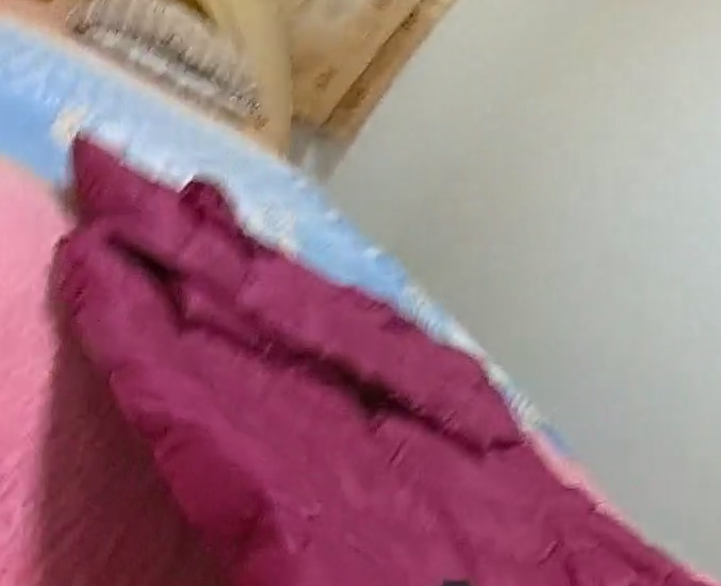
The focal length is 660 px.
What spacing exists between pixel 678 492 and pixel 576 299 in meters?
0.64

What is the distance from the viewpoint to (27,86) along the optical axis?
2.336ft

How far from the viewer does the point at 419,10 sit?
2.02 meters

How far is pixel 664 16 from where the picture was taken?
1967mm

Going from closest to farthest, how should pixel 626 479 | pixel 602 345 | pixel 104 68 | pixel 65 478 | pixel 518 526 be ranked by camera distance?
pixel 65 478 → pixel 518 526 → pixel 104 68 → pixel 626 479 → pixel 602 345

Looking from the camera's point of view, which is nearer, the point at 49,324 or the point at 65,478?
the point at 65,478

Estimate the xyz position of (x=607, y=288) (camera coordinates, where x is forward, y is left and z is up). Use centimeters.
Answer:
(173.7, -68.1, 3.2)

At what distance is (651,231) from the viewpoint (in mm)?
1700

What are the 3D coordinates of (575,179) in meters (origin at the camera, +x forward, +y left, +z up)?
(1.968, -0.660, 0.376)

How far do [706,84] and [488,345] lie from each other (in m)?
1.08

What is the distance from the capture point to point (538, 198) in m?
2.05

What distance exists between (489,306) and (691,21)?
1216mm

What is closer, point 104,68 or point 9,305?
point 9,305

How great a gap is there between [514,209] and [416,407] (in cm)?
174.4

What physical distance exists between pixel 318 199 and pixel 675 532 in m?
1.09

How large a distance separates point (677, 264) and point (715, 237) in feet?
0.43

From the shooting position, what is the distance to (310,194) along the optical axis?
4.245ft

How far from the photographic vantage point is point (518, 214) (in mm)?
2089

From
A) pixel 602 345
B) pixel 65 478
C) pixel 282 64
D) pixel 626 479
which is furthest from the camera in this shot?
pixel 282 64

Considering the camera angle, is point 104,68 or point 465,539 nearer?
point 465,539

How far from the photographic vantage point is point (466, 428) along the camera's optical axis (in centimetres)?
49.5

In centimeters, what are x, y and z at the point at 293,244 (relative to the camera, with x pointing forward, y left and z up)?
(81.9, 8.4, 6.2)

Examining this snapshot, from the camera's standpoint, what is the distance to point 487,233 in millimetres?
2156
